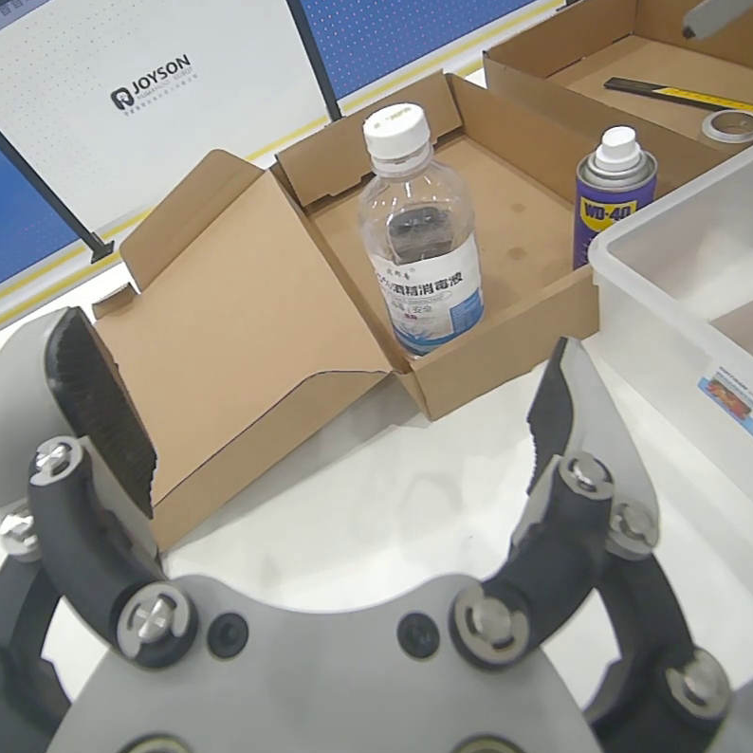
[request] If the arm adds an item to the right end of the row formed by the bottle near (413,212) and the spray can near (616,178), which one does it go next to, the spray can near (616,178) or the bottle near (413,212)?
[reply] the spray can
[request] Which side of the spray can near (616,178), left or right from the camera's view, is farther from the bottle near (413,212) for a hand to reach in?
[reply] right
